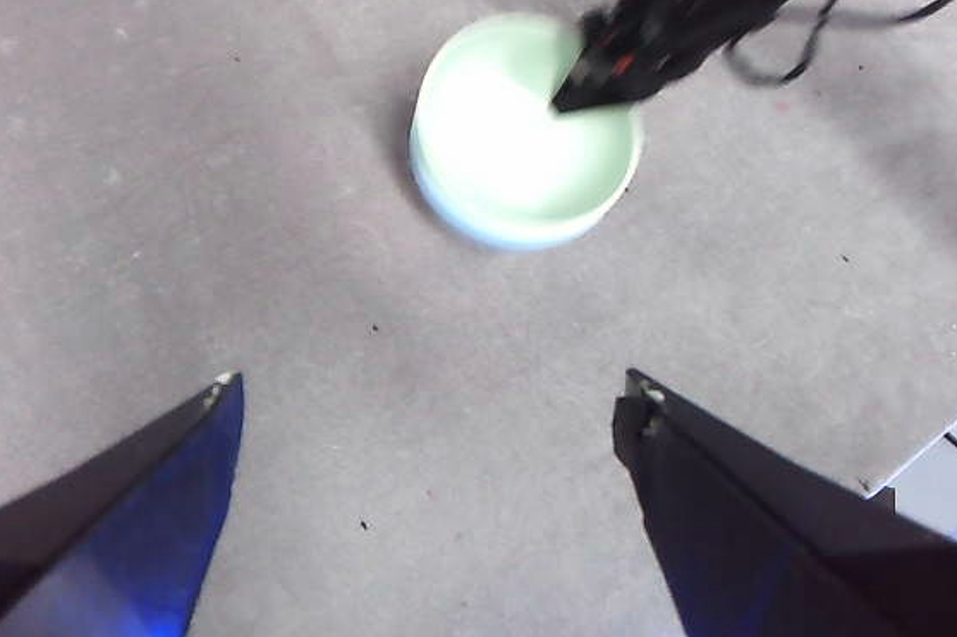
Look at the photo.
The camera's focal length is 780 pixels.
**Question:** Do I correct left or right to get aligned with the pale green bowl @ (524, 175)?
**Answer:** Right.

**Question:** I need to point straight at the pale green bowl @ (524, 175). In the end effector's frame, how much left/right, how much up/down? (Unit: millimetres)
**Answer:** Right 60 mm, down 65 mm.

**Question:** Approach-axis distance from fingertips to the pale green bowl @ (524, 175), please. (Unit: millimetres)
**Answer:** 373 mm.

